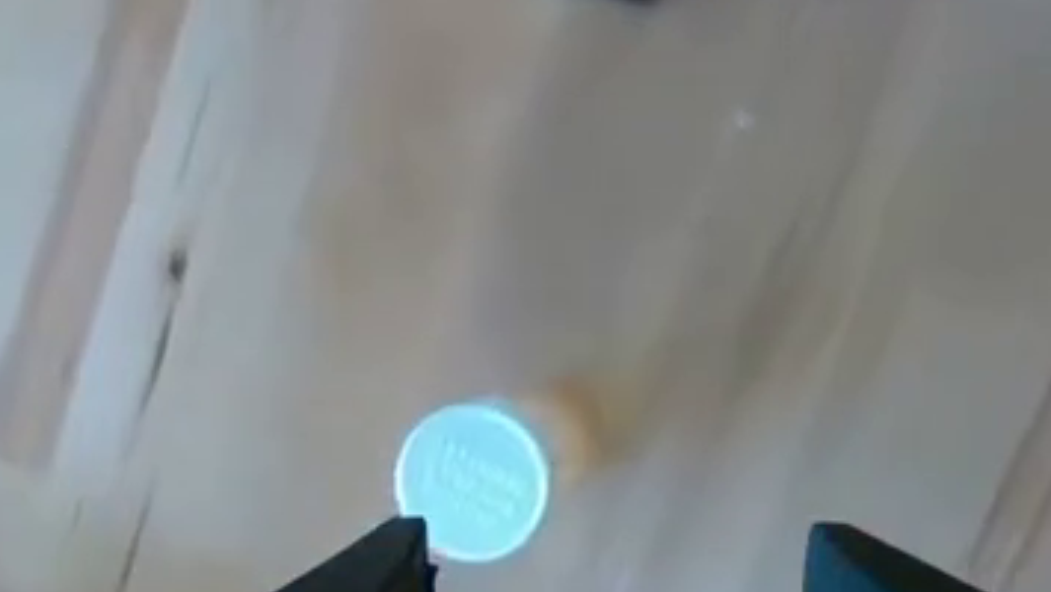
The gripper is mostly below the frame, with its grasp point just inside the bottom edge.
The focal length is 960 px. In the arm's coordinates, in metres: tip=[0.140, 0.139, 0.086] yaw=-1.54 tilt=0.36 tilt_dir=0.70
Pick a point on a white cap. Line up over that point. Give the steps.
White cap: at (472, 457)
Going straight down, the gripper lands at: (705, 456)
Offset right in the image: about -0.037 m
Offset up in the image: about 0.005 m
Image right, in the arm's axes = (cos(yaw), sin(yaw)) = (cos(-1.54), sin(-1.54)) = (0.031, -1.000)
Image up, in the arm's axes = (-sin(yaw), cos(yaw)) = (1.000, 0.031)
Move = offset right * image right + offset up * image up = -0.037 * (0.031, -1.000) + 0.005 * (1.000, 0.031) = (0.004, 0.037) m
Target = tip + move = (0.140, 0.139) + (0.004, 0.037) = (0.144, 0.176) m
Distance to move = sqrt(0.004^2 + 0.037^2) = 0.037 m
Lined up to begin with (within 0.02 m)? 0.037 >= 0.02, so no
